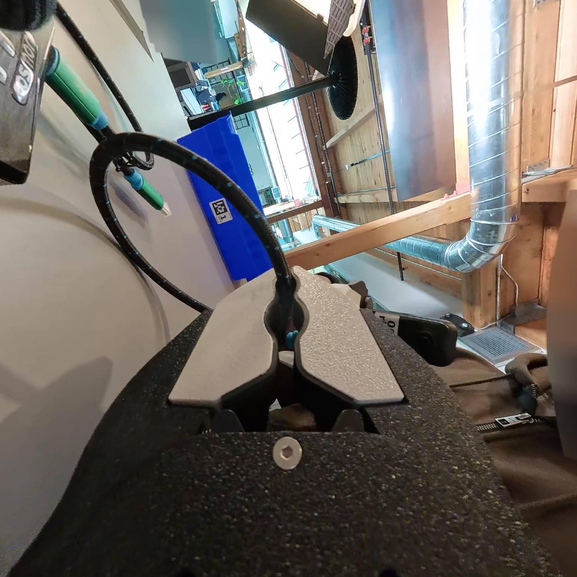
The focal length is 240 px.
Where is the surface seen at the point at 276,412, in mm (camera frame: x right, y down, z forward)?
(-17, 172, 335)

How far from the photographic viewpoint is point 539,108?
1734mm

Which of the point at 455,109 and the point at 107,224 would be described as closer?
the point at 107,224

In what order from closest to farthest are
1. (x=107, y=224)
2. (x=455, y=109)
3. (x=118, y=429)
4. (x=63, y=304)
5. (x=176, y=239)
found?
1. (x=118, y=429)
2. (x=63, y=304)
3. (x=107, y=224)
4. (x=176, y=239)
5. (x=455, y=109)

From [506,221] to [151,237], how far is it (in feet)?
6.81

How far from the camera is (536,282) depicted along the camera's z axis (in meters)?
2.20

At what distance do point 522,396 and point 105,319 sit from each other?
413 millimetres

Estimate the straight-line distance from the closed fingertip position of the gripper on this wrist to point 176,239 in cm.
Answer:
18.0

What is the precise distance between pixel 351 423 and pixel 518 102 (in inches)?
82.80

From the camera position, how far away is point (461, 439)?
2.18 inches

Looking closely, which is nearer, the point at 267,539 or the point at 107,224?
the point at 267,539

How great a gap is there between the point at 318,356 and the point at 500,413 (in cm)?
32.7

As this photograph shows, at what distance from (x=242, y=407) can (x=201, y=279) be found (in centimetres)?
26.0

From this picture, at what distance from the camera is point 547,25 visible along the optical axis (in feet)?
5.15

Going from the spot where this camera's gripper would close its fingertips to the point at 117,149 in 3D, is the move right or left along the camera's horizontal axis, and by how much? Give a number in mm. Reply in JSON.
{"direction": "left", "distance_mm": 69}

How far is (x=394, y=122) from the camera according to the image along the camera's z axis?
191.6 centimetres

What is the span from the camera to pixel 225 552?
38 millimetres

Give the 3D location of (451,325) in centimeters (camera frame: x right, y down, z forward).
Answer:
(15.3, 3.5, 22.7)

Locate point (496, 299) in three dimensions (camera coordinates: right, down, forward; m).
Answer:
(1.911, 0.098, 2.230)

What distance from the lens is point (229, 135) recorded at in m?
0.40

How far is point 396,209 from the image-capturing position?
3855 mm

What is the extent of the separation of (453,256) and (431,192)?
0.88 m

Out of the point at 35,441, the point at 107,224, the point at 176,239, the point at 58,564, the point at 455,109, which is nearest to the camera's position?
the point at 58,564

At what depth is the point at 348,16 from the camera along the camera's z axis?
0.46 meters

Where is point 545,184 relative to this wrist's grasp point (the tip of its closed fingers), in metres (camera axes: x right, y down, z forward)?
(1.700, -0.676, 1.454)

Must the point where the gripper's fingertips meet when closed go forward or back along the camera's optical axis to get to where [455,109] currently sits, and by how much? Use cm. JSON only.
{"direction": "forward", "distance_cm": 167.6}

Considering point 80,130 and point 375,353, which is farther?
point 80,130
